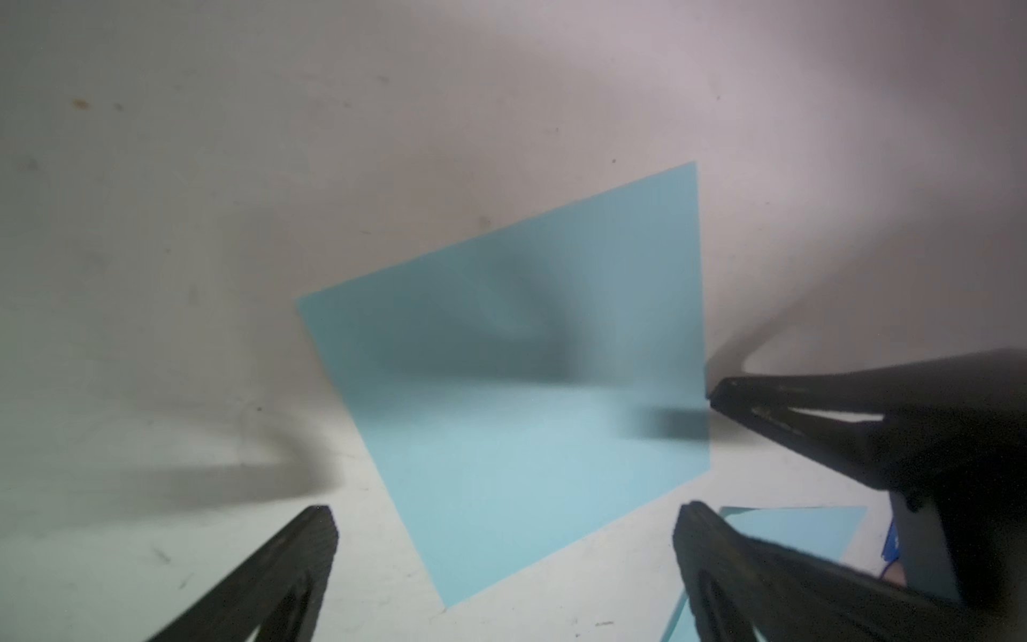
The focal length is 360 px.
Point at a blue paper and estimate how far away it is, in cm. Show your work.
Pixel: (515, 355)
Edges: (370, 453), (702, 336)
Size in the image = √((702 − 370)² + (453 − 336)²) = 352 px
True size ≈ 11.8 cm
Distance = focal length × true size ÷ size in the image = 360 × 11.8 ÷ 352 = 12.1 cm
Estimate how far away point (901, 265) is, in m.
0.15
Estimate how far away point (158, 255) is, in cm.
7.8
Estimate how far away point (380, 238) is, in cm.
9.0
